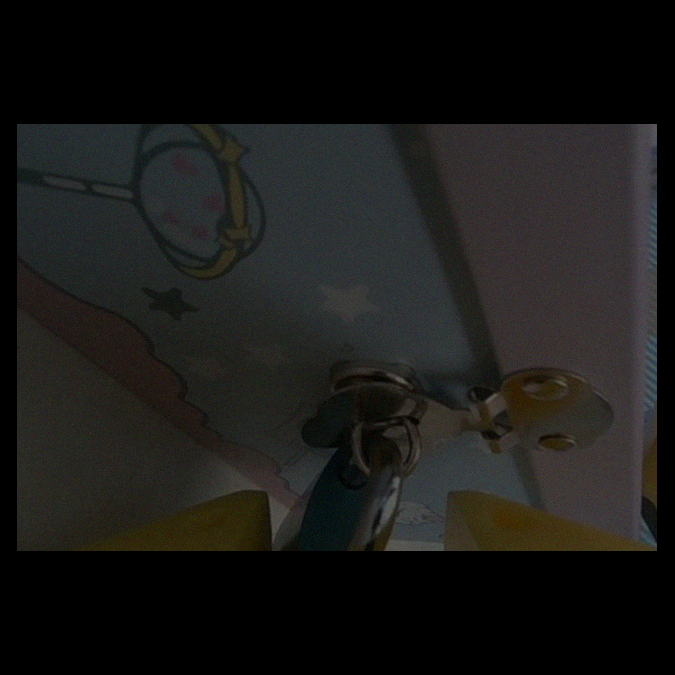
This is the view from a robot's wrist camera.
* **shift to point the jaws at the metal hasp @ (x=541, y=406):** right by 0.02 metres / up by 0.03 metres
